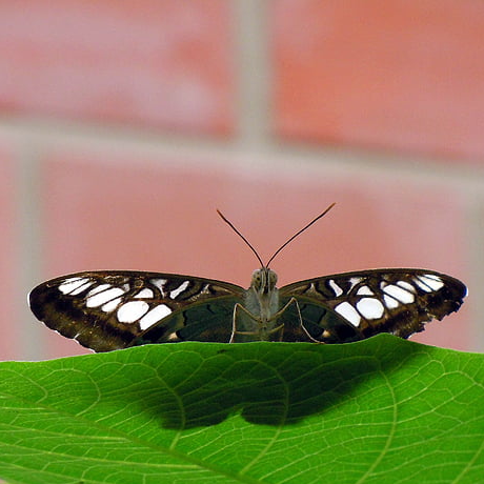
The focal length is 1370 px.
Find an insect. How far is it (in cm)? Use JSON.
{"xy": [243, 308], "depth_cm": 30.5}
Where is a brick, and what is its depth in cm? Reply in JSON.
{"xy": [258, 205], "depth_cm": 54.4}
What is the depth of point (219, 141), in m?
0.54
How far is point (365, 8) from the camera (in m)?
0.58
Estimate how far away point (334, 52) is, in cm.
56.6
